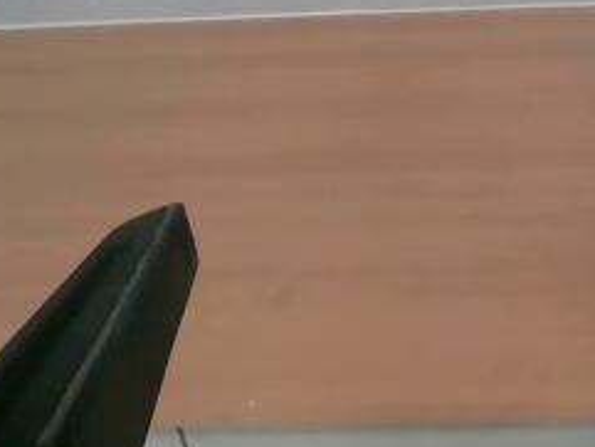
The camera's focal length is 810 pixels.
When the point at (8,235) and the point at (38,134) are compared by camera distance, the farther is the point at (38,134).
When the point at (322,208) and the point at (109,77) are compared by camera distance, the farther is the point at (109,77).
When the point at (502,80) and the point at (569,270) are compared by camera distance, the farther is the point at (502,80).
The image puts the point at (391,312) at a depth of 460 mm.
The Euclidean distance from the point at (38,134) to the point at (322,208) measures 285 mm.
